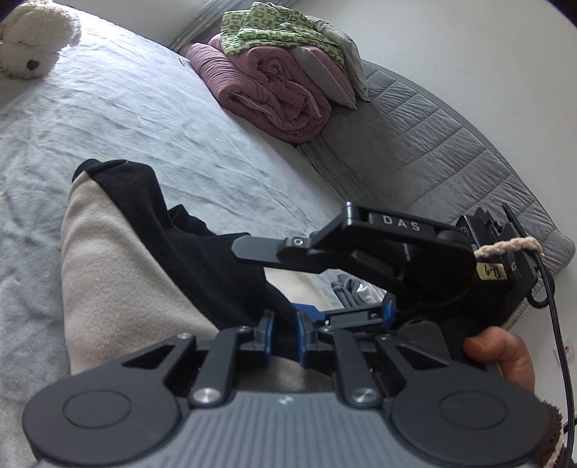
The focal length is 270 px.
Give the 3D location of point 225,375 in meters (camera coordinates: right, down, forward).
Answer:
(-0.017, 0.034, 0.069)

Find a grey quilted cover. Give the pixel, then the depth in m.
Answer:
(432, 151), 0.875 m

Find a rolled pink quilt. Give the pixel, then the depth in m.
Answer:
(273, 94), 0.868 m

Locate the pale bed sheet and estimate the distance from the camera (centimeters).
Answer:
(144, 107), 36.8 centimeters

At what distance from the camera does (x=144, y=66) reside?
53.0 cm

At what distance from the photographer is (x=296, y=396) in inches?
2.37

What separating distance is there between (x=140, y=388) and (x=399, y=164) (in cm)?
104.7

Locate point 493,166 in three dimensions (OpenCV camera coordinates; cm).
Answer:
(78.3, -32.4, 74.4)

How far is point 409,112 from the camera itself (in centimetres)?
96.1

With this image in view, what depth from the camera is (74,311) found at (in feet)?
0.322

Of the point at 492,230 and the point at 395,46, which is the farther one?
the point at 395,46

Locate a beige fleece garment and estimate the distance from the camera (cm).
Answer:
[119, 259], 11.9 cm

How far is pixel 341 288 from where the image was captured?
41.1 centimetres

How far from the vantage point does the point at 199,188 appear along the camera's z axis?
0.329m

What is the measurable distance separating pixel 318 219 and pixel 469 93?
1037 millimetres

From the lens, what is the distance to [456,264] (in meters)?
0.120

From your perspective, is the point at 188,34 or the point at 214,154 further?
the point at 188,34

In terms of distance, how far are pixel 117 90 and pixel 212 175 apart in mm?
253

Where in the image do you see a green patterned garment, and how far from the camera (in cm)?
[273, 28], 82.9 cm

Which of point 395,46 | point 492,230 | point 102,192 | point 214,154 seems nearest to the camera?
point 102,192

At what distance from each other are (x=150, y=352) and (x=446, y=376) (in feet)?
0.304

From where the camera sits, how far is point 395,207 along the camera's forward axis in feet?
2.879
